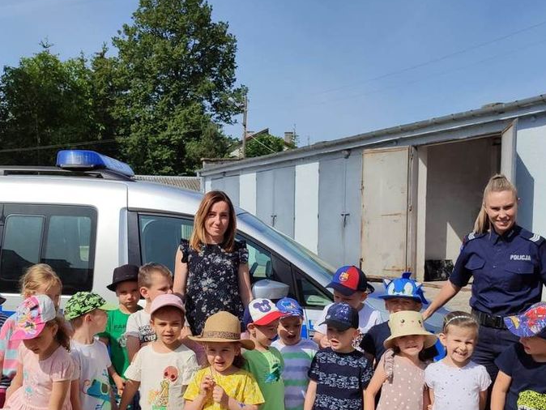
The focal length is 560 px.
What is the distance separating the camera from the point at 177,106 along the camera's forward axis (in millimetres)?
37595

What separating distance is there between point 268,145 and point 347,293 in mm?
41141

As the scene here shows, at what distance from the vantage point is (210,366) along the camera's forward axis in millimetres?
2905

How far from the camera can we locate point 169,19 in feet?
132

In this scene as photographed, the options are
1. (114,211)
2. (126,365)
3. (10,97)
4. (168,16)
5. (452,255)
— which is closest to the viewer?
(126,365)

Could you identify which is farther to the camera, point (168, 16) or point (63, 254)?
point (168, 16)

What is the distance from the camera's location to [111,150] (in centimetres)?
3660

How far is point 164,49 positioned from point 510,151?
3210 centimetres

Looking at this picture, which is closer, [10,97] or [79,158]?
[79,158]

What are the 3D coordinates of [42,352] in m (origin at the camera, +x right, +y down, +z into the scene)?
(-1.19, 0.76, 2.78)

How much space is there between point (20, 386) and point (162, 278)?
106cm

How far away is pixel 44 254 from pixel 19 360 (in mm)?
1283

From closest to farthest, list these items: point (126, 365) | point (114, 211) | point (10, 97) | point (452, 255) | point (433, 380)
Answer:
point (433, 380)
point (126, 365)
point (114, 211)
point (452, 255)
point (10, 97)

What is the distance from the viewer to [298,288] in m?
3.99

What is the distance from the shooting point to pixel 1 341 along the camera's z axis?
3.23 m

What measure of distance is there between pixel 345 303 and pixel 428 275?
11688 mm

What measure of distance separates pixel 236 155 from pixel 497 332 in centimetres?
3536

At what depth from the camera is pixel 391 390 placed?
3.03 m

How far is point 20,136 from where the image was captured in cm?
3167

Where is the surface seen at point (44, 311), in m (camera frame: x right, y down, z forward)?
(-1.15, 0.54, 2.74)

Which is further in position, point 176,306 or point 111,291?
point 111,291

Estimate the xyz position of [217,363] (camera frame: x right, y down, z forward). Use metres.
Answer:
(-0.29, 0.82, 2.81)

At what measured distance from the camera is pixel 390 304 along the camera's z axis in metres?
3.51
